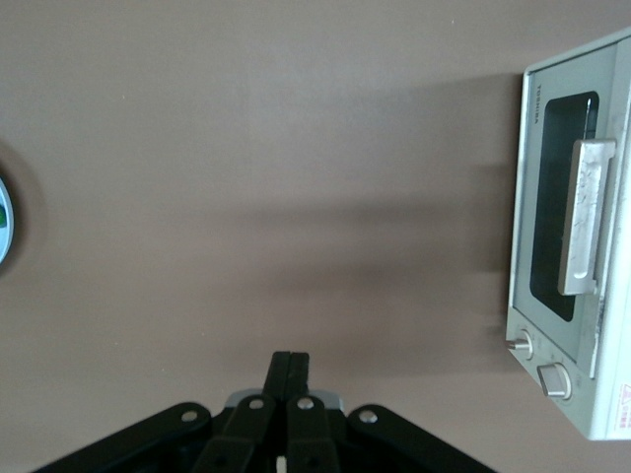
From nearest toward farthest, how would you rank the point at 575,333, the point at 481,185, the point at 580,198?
the point at 580,198, the point at 575,333, the point at 481,185

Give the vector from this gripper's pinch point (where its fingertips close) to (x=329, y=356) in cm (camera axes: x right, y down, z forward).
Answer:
(2.4, 12.3, 40.8)

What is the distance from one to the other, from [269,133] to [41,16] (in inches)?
12.09

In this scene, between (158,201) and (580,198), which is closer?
(580,198)

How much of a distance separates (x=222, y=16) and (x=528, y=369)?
571mm

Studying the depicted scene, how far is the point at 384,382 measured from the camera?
572mm

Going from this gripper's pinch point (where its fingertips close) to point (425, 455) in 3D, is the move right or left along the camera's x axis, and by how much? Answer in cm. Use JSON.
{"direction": "right", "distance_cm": 3.4}

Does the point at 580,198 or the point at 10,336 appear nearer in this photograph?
the point at 580,198

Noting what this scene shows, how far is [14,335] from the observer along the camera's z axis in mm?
560

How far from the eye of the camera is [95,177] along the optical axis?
50.5 cm

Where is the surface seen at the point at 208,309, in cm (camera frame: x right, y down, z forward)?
(-16.1, 10.5, 54.8)

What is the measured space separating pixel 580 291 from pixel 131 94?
21.36 inches

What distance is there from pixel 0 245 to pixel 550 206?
2.259 feet

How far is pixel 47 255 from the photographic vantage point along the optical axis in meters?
0.531

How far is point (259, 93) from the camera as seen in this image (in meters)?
0.478

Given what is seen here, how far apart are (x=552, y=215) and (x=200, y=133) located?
16.75 inches

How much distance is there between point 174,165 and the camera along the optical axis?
0.500m

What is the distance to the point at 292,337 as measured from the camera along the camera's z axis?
556 millimetres

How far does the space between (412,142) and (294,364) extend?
0.409 metres

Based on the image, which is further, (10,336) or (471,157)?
(10,336)

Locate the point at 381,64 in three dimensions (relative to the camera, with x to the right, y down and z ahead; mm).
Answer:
(76, -214, 468)

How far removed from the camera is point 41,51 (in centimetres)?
46.9

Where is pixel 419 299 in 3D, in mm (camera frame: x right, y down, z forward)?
(141, 88, 540)

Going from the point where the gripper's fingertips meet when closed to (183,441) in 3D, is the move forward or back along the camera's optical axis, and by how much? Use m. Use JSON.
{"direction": "back", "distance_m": 0.059}

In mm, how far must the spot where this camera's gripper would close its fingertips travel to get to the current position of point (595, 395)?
337

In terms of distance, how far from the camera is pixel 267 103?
481 mm

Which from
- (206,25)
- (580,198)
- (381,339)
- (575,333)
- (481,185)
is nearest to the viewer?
(580,198)
